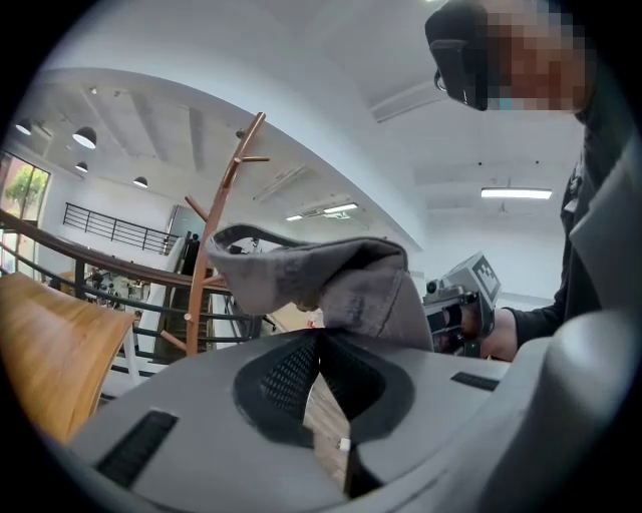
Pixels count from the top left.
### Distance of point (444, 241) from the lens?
2.91 metres

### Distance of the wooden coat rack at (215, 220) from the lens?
0.36 metres

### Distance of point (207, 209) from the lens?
4.57 metres

